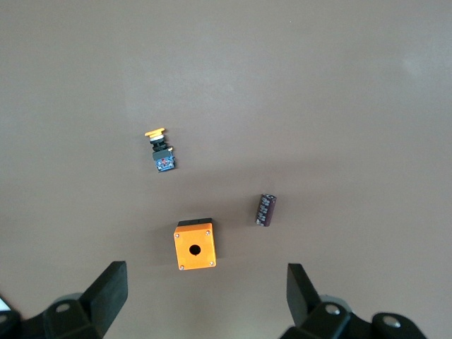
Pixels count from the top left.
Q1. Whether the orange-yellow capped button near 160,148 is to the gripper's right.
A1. no

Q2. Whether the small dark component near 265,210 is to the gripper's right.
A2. yes

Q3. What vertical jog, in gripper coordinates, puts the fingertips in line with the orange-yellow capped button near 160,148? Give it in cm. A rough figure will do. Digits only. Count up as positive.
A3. 6

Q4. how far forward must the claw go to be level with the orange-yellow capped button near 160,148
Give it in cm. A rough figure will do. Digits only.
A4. 37

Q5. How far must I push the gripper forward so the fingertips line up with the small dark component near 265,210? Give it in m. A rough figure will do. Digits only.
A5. 0.38

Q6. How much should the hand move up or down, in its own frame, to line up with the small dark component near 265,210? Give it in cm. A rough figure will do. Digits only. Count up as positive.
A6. -6

